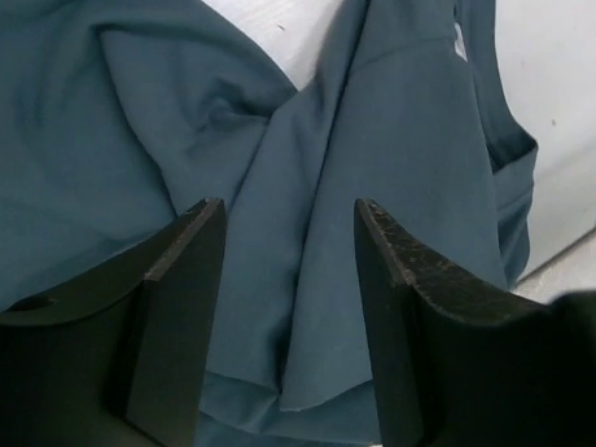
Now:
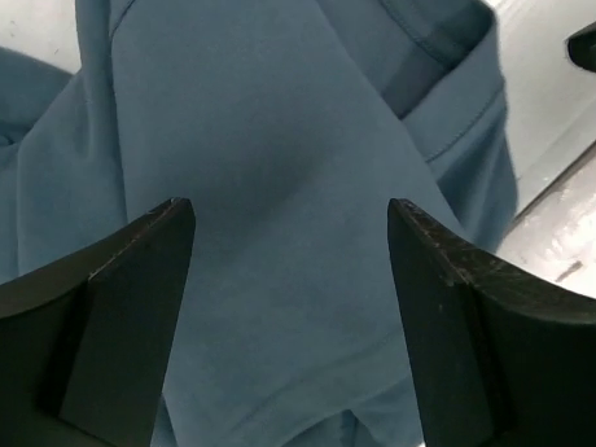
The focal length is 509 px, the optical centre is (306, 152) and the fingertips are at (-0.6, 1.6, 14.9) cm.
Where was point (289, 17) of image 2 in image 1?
[458, 105]
